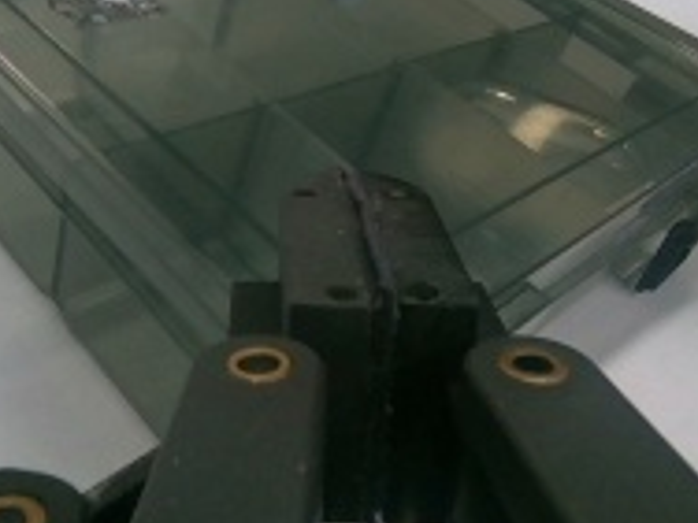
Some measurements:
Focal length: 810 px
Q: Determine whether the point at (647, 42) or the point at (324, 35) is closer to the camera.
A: point at (324, 35)
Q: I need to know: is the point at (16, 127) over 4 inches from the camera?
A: Yes
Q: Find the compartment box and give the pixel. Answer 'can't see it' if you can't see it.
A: (258, 64)
